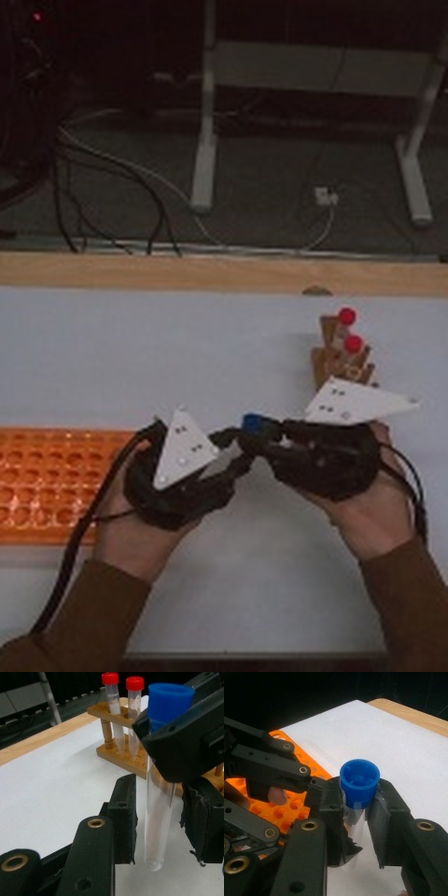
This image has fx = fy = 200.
In this image, the depth of the tube near (x=156, y=812) is roughly 10.2cm.
Between the tube near (x=156, y=812) and the surface at (x=142, y=722), the distance is 4.5cm.
Checking the surface at (x=186, y=803) against the surface at (x=109, y=710), the farther from the camera turns out to be the surface at (x=109, y=710).
Measured point to point, the surface at (x=25, y=690) and the surface at (x=92, y=837) are 183.1cm apart.
Looking through the camera, the surface at (x=158, y=784) is about 8.9cm away.
Between the surface at (x=153, y=873) and the surface at (x=142, y=722), the one that comes first in depth is the surface at (x=142, y=722).
From the look of it, the surface at (x=92, y=837) is 6.6cm from the camera.
